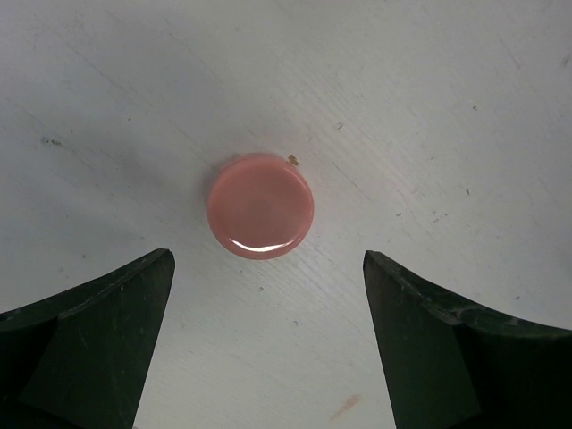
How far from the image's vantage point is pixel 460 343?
0.226 ft

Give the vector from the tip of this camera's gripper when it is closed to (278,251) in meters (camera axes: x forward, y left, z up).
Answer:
(0.038, -0.005, -0.001)

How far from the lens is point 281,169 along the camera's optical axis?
6.85 inches

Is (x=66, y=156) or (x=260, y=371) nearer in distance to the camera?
(x=66, y=156)

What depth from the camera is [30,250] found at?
18.8 centimetres

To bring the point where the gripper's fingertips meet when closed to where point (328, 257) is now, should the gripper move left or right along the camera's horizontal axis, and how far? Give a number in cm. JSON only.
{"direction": "right", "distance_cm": 3.5}

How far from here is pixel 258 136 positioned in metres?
0.180

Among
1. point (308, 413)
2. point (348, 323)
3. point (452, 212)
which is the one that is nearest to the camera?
point (452, 212)

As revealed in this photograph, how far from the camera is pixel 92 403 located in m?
0.088

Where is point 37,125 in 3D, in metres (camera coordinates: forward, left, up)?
(0.166, 0.116, 0.044)

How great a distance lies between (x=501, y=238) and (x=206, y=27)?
0.691 feet

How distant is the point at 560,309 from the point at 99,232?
1.017ft

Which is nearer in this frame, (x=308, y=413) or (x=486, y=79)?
(x=486, y=79)

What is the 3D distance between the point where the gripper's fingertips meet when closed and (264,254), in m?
0.038

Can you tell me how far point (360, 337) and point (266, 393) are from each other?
0.253 feet

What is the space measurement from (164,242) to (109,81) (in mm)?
85

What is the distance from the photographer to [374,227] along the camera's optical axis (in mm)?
207

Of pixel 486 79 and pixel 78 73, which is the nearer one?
pixel 78 73

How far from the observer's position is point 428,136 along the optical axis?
19.1cm

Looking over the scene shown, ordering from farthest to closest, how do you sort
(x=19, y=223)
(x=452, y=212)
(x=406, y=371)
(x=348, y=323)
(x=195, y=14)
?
(x=348, y=323)
(x=452, y=212)
(x=19, y=223)
(x=195, y=14)
(x=406, y=371)

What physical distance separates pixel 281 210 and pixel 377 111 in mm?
72

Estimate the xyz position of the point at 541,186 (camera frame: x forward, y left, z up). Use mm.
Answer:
(210, -159, 19)

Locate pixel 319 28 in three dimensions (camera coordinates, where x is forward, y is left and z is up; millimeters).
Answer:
(166, -19, 90)

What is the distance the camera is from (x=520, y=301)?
242 mm

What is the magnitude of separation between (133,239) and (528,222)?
0.784 feet

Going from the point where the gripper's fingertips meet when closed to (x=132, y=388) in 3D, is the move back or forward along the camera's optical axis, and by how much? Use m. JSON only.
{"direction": "back", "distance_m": 0.038}

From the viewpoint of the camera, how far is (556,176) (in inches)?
8.24
